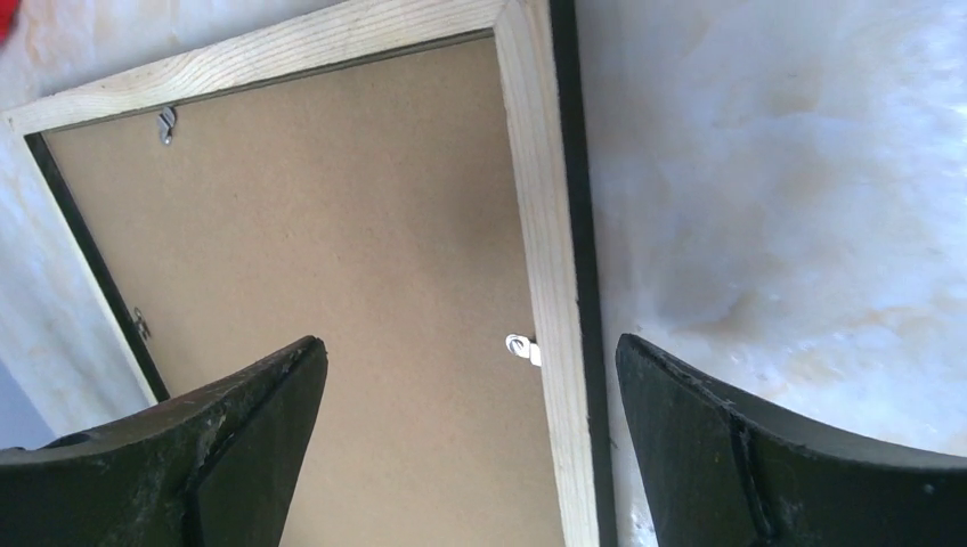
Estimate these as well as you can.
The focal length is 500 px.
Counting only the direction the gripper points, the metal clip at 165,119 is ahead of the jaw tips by 13.4 centimetres.
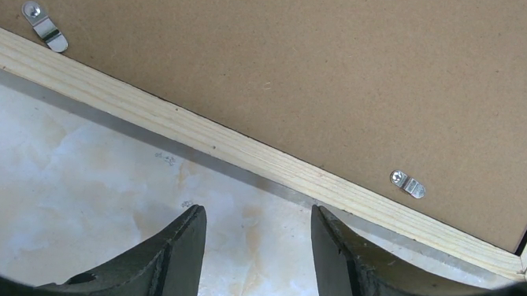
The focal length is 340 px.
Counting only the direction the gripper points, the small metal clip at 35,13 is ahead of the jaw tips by 5.9 centimetres.
